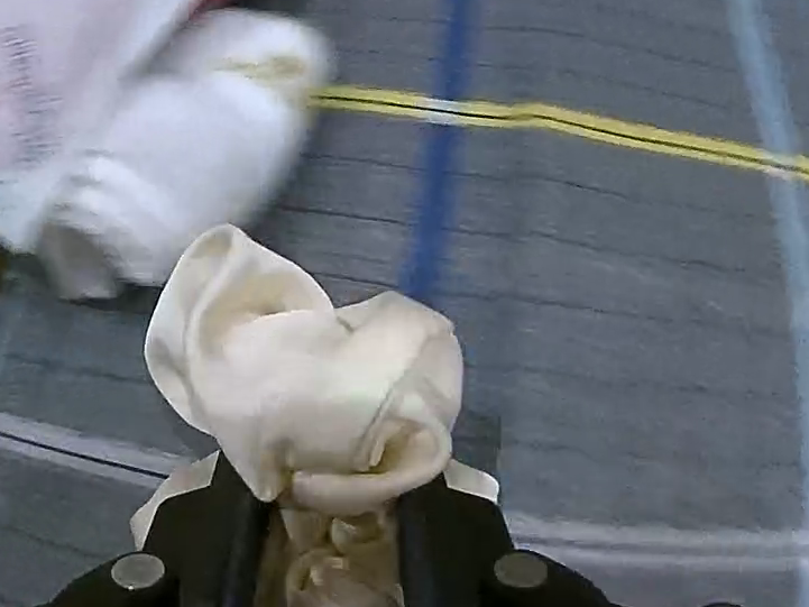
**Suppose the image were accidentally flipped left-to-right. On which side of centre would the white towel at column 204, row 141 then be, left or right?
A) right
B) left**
A)

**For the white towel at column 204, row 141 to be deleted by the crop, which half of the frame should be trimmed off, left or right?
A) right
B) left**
B)

